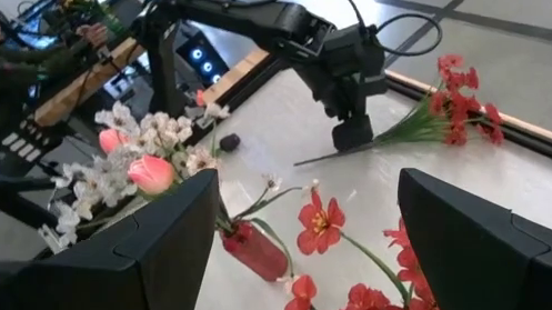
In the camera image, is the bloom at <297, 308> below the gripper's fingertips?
yes
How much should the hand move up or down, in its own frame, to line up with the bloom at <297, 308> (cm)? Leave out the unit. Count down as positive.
15.0
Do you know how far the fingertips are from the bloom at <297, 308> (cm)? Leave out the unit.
17.7
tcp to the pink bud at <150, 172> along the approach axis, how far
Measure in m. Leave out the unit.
0.203
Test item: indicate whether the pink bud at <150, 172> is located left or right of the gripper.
left
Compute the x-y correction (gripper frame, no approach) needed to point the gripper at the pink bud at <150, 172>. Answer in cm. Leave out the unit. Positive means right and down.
(-13.4, 10.1)
